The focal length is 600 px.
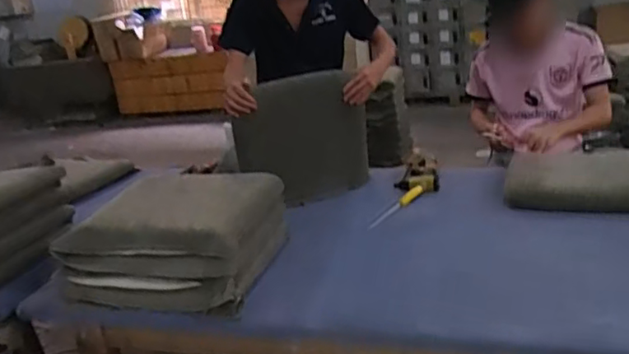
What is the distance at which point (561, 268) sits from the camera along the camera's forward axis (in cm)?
133.0

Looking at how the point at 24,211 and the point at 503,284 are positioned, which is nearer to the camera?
the point at 503,284

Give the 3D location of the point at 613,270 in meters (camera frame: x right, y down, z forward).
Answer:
(0.651, 0.203, 1.311)

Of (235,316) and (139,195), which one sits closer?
(235,316)

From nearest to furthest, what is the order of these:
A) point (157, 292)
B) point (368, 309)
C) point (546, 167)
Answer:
point (368, 309) < point (157, 292) < point (546, 167)

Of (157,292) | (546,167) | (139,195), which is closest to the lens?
(157,292)

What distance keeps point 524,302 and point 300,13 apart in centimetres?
125.6

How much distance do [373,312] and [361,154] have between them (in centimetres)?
78.9

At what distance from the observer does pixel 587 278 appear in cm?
129.0

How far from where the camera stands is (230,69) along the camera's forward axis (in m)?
1.978

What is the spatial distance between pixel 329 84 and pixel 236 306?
832 millimetres

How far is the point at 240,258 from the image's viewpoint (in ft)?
4.433

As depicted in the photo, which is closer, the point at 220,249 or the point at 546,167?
the point at 220,249

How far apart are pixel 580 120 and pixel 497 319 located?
1.313 m

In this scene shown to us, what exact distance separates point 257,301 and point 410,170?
2.940 ft

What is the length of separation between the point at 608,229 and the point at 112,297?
4.118ft

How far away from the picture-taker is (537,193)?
1734 millimetres

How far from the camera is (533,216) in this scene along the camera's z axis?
1.665 metres

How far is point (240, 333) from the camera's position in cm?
137.6

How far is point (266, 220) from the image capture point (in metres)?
1.488

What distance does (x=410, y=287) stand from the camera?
4.354 feet

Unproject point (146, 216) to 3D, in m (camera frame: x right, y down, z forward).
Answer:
(-0.419, 0.098, 1.508)

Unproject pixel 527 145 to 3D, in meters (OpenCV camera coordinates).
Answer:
(0.761, -0.113, 2.154)
